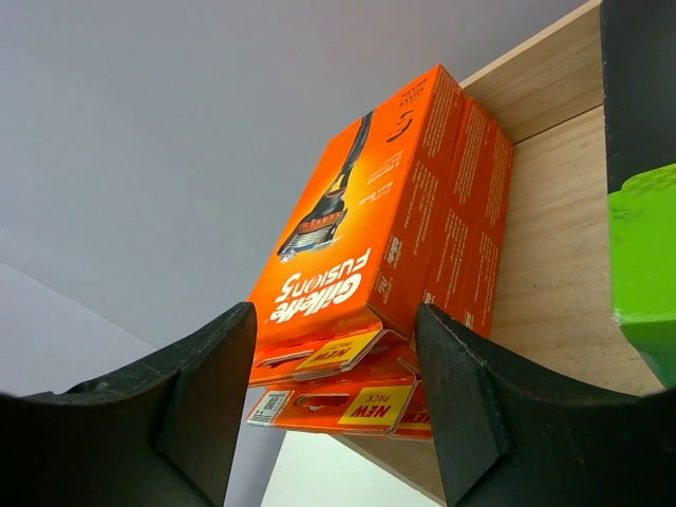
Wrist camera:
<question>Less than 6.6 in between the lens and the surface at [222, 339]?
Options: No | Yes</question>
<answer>Yes</answer>
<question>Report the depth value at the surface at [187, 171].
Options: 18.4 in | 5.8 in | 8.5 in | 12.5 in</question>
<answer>18.4 in</answer>
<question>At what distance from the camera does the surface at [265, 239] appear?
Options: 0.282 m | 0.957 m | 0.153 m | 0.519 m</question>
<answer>0.519 m</answer>
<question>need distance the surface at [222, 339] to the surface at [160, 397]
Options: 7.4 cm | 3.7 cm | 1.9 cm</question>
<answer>3.7 cm</answer>
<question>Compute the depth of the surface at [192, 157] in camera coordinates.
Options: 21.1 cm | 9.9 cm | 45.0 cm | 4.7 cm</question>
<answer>45.0 cm</answer>
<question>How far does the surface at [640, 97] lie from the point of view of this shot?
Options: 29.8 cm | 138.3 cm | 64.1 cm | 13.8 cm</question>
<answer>13.8 cm</answer>
